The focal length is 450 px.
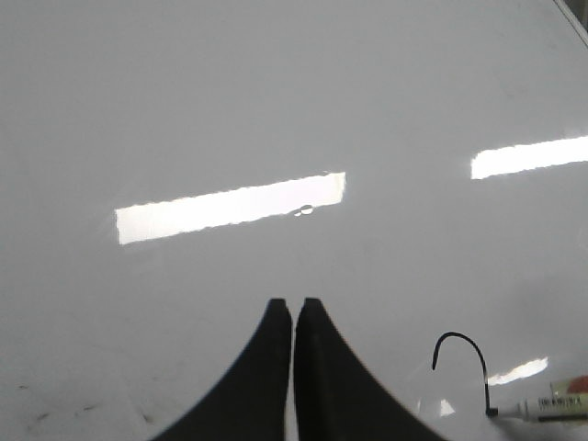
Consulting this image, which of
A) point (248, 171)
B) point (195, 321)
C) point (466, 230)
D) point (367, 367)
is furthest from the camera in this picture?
point (466, 230)

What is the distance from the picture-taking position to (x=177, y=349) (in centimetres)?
26.8

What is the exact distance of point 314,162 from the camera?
0.36 meters

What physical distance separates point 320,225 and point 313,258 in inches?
1.07

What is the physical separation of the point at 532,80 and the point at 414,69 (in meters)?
0.15

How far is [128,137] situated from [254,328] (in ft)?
0.52

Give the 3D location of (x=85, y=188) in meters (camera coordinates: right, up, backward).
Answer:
(-0.134, 0.009, -0.294)

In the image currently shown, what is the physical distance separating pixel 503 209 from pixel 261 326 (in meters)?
0.36

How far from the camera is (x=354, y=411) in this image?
0.223 feet

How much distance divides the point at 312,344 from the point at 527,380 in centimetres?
30.9

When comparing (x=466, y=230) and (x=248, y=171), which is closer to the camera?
(x=248, y=171)

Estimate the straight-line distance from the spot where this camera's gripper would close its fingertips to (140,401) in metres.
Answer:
0.17

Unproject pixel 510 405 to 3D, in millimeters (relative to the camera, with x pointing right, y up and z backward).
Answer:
(150, -141, -317)

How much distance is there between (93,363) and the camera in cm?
25.1

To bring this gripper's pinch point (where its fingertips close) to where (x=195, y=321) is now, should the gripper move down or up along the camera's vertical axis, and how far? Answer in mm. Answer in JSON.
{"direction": "down", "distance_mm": 40}

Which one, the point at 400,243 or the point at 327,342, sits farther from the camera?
the point at 400,243

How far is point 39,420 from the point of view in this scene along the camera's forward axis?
0.761ft

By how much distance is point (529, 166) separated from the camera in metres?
0.44

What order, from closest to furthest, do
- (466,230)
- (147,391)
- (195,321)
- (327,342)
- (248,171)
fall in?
(327,342), (147,391), (195,321), (248,171), (466,230)

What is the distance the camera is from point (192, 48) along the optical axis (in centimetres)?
37.8

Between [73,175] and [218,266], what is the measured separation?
11.0 cm

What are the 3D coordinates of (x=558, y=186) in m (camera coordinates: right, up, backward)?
(0.253, 0.016, -0.438)

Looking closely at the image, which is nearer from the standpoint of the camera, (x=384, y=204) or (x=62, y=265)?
(x=62, y=265)

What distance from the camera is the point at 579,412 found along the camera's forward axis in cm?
28.3

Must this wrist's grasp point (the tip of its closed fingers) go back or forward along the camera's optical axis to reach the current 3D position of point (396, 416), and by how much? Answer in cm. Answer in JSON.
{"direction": "back", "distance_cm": 4.9}

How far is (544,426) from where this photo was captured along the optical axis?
12.48 inches

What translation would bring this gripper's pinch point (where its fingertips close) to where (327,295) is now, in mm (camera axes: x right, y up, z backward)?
(23, -31, -196)
